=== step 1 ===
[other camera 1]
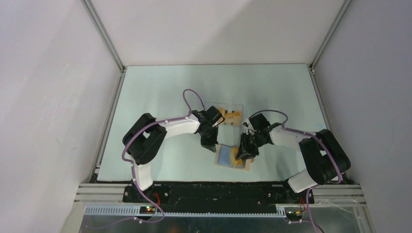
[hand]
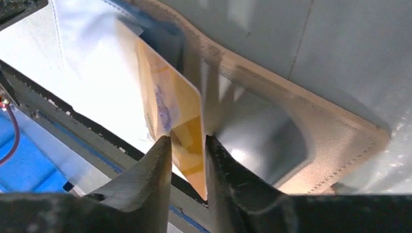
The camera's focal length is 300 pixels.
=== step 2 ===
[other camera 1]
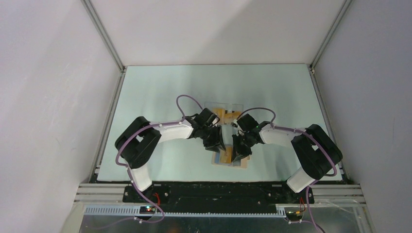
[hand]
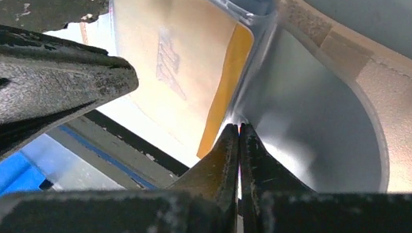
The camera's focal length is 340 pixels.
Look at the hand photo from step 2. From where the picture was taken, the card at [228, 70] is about 4 inches away.
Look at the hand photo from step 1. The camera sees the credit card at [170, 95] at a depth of 5 inches.
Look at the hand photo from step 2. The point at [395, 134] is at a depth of 4 inches.
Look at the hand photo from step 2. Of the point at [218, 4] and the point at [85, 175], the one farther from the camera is the point at [85, 175].
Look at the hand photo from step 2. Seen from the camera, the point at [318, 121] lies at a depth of 4 inches.
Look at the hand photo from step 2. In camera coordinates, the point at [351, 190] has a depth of 5 inches.
